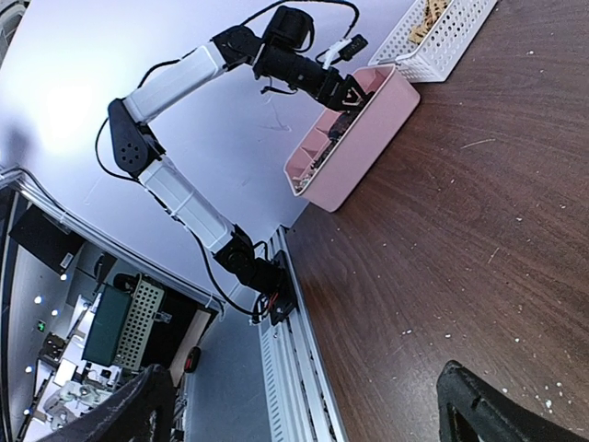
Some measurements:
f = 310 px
Prompt: How far is the spot at pixel 177,308 from me, looking through this camera?
Response: 83.5 cm.

Prompt: which one is more distant the spot at pixel 168,389 or the spot at pixel 98,180
Response: The spot at pixel 98,180.

Prompt: How far does the spot at pixel 561,226 lie from the point of view of this shot?
Response: 20.5 cm.

Prompt: Estimate depth: the spot at pixel 274,367.
Response: 47.2 cm.

Prompt: At what distance from the camera does the spot at pixel 443,251 appear?
Response: 32.0 cm.

Prompt: how far away is the spot at pixel 159,285 from the camera in this shot
Response: 81.7 cm.

